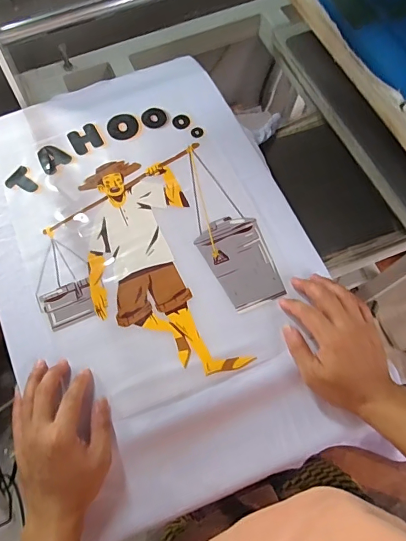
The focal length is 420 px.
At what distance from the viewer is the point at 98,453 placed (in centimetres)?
43.7

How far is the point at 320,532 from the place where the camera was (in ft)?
1.208

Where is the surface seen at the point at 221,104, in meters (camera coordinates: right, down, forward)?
(0.027, -0.253, 0.634)

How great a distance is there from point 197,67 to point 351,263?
1.296 feet

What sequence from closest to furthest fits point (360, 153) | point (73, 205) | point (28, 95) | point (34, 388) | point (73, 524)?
point (73, 524), point (34, 388), point (73, 205), point (360, 153), point (28, 95)

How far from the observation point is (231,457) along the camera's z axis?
499mm

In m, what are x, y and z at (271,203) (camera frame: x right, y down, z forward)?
(0.091, -0.093, 0.585)

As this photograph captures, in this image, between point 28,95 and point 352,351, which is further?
point 28,95

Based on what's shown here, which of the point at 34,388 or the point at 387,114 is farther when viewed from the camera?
the point at 387,114

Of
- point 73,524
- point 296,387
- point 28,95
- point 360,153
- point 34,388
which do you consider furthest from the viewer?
point 28,95

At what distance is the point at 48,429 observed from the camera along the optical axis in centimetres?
42.4

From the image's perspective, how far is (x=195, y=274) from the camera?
21.26 inches

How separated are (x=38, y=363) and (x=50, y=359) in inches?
0.66

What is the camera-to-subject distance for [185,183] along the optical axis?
23.12 inches

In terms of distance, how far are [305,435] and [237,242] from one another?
238mm

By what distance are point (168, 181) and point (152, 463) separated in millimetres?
352

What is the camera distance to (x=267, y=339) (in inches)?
20.47

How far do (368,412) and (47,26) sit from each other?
74.1 cm

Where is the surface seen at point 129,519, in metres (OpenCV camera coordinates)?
(-0.081, 0.262, 0.467)

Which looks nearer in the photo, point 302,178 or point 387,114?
point 387,114

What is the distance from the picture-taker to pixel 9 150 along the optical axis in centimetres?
59.7

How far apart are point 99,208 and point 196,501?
1.214ft

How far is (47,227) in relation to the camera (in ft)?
1.821
